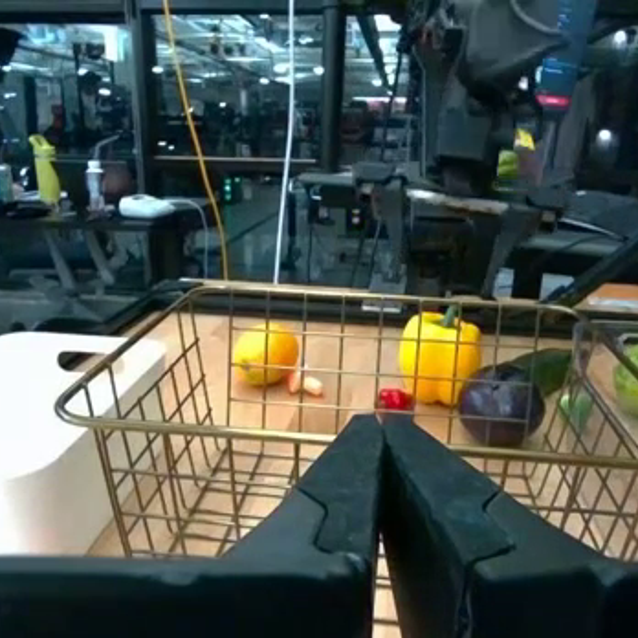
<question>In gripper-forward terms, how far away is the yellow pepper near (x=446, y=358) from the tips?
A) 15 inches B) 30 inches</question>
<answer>A) 15 inches</answer>
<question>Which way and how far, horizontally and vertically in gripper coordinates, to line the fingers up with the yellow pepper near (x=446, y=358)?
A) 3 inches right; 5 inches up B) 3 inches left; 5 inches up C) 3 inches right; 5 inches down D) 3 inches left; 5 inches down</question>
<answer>C) 3 inches right; 5 inches down</answer>
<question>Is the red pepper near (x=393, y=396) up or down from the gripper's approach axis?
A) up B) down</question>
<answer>B) down</answer>
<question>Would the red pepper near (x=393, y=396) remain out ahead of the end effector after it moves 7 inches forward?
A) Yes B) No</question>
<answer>A) Yes</answer>
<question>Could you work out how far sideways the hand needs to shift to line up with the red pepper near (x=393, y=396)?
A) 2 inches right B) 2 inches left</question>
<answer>A) 2 inches right</answer>
